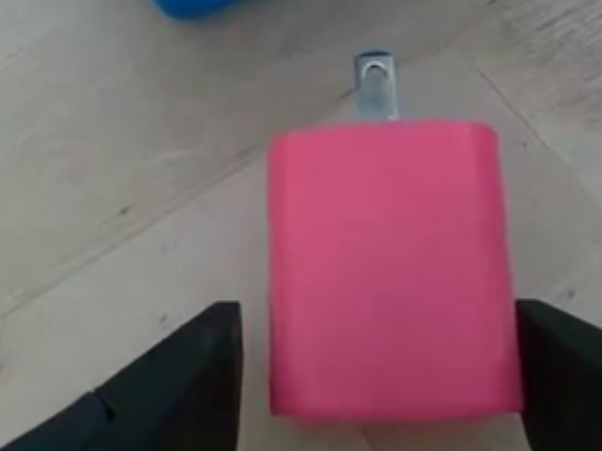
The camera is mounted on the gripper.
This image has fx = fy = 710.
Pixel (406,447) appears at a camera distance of 11.1 centimetres.
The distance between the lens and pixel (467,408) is 8.3 centimetres.
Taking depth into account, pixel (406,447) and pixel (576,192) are 5.3 centimetres apart.
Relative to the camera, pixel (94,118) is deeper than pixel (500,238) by 4.2 centimetres.
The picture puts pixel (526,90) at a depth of 13.0 centimetres.
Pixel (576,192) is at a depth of 12.3 centimetres.
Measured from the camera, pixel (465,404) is 8.3 centimetres away.
